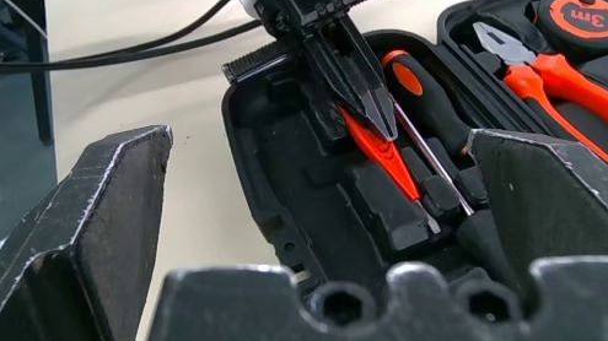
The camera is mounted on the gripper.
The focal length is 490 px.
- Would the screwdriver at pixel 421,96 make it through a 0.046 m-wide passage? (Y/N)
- Y
